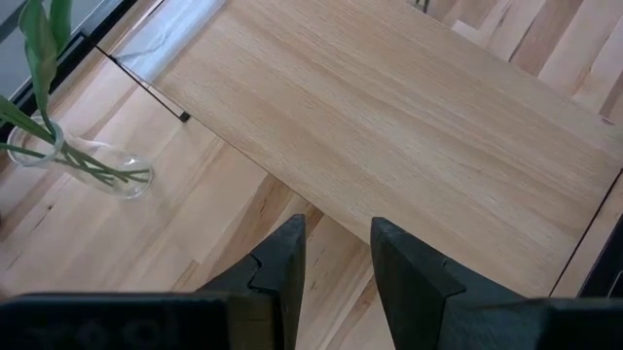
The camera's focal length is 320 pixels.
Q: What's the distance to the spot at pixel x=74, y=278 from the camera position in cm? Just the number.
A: 38.1
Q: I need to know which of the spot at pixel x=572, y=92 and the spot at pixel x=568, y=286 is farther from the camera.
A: spot at pixel x=572, y=92
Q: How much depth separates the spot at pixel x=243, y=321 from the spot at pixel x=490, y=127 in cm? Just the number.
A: 20.9
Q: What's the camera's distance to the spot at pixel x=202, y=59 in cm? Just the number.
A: 27.6
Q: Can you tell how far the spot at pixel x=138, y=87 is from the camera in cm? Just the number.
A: 43.4
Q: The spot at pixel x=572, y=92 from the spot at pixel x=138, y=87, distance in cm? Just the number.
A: 58.9
